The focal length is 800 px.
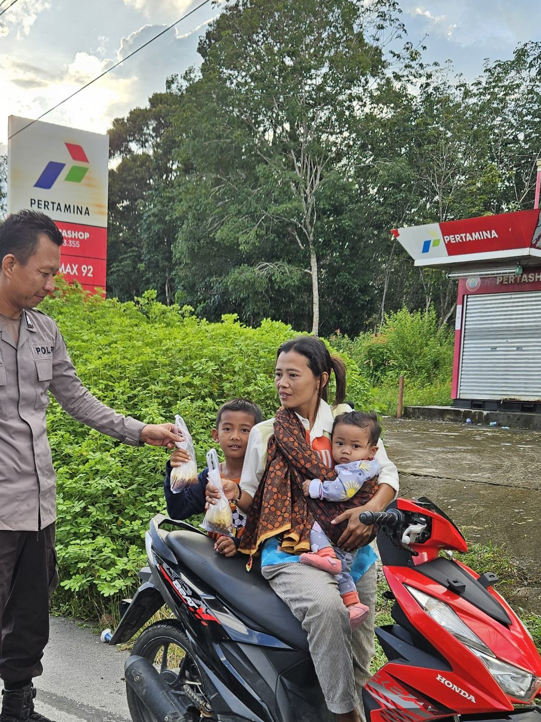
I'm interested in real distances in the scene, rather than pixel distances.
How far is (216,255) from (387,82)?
30.5ft

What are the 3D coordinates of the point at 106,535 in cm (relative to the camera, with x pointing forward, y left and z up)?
(533, 113, -120)

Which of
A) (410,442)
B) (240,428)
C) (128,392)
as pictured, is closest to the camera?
(240,428)

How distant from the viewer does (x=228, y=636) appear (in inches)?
111

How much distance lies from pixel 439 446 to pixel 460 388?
4.89m

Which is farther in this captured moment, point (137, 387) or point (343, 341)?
point (343, 341)

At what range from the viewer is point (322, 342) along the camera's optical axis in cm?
327

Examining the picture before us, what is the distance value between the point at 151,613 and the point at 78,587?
1.58 metres

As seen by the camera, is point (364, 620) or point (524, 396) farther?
point (524, 396)

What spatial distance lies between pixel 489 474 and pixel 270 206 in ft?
79.1

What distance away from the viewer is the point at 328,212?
31757mm

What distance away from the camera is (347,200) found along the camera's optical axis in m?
31.2

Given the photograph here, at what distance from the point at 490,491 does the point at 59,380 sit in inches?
170

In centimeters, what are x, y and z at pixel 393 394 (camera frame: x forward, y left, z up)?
(1649, -247, -71)

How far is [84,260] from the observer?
1518cm

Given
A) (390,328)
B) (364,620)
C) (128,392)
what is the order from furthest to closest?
(390,328), (128,392), (364,620)

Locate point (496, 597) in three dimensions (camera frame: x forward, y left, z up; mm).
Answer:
(2395, -678, -711)

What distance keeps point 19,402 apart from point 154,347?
11.9 feet

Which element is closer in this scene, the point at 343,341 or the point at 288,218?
the point at 343,341

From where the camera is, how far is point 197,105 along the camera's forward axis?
33805 mm

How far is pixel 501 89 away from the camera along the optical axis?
31.4 meters

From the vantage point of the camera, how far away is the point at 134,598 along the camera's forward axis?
11.3ft

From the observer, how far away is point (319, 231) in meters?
31.7
